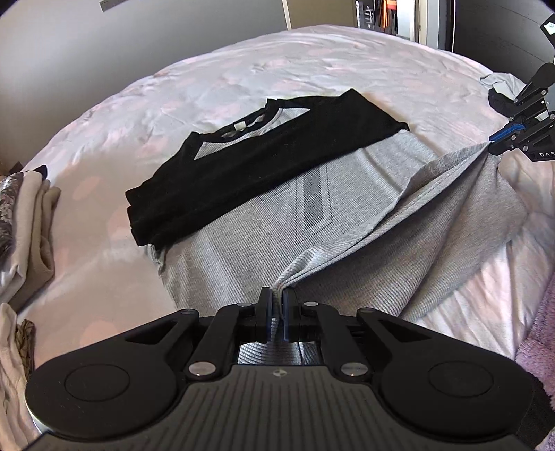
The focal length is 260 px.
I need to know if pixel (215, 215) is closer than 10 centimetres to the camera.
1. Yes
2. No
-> 2. No
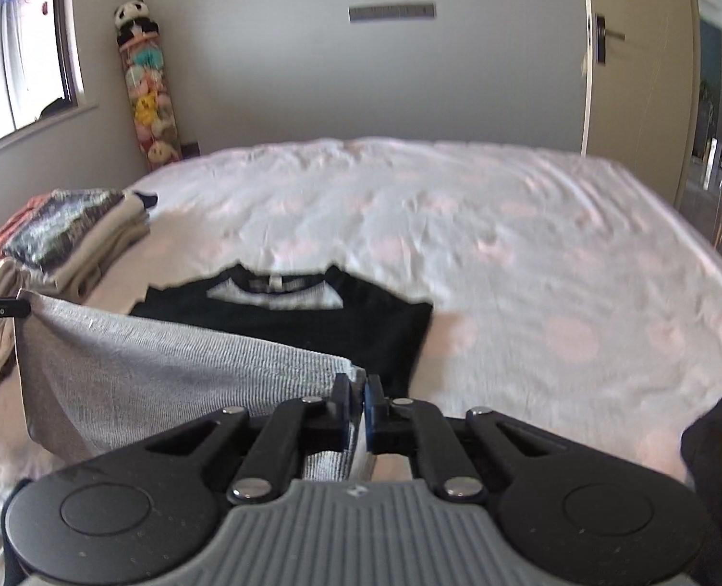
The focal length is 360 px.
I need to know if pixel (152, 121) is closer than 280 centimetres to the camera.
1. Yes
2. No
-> 1. Yes
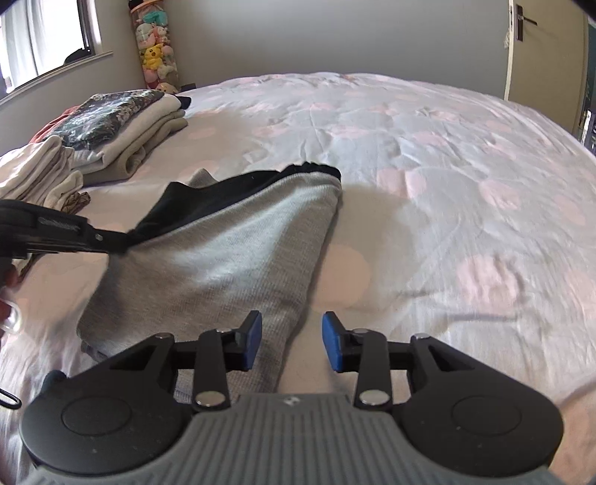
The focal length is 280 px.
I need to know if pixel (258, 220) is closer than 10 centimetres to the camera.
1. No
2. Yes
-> 1. No
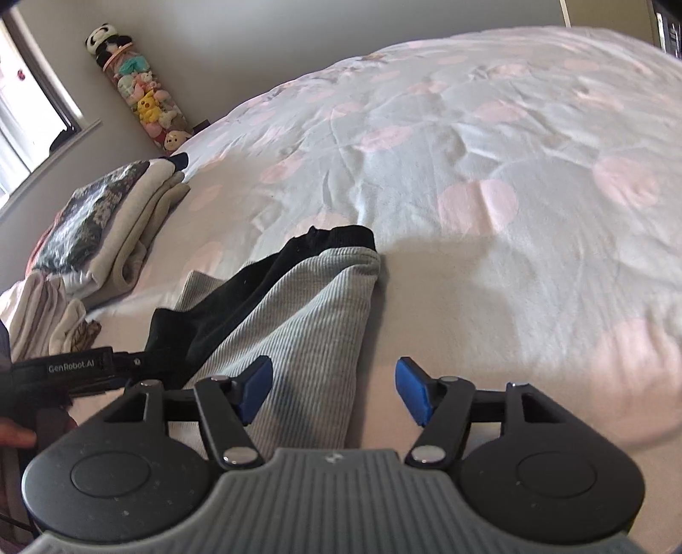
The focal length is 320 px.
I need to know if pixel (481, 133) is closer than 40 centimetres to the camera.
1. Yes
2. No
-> 1. Yes
